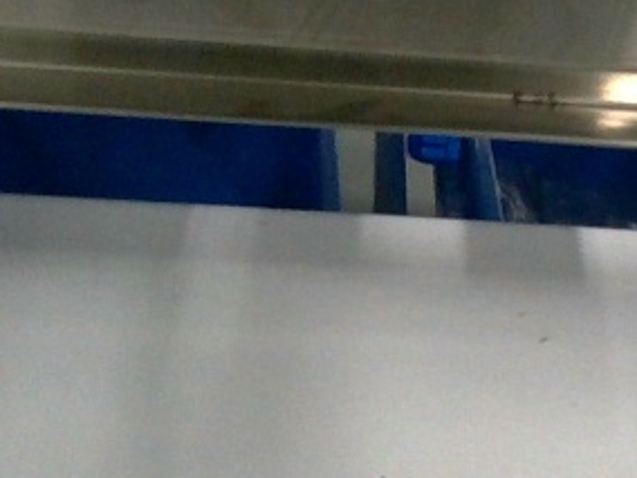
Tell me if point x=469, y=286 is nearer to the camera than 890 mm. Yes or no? Yes.
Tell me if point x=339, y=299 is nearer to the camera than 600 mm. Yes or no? Yes.
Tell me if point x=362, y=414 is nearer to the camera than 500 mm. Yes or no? Yes.
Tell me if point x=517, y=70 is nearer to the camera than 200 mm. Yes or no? No.
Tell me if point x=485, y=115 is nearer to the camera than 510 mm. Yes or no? Yes.
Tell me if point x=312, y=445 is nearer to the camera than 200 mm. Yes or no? No.
